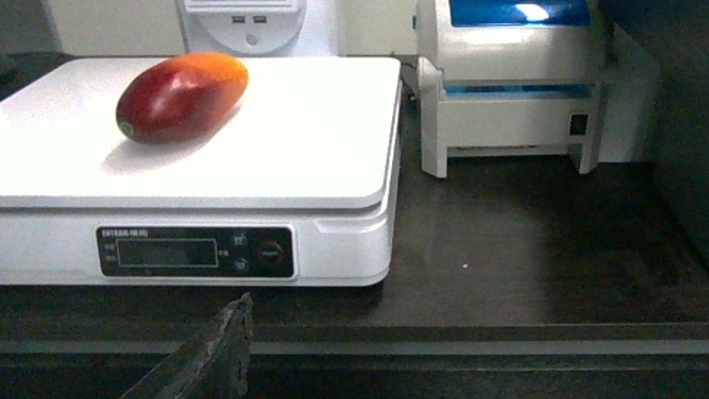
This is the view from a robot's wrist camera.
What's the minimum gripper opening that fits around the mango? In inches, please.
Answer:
about 2.5 inches
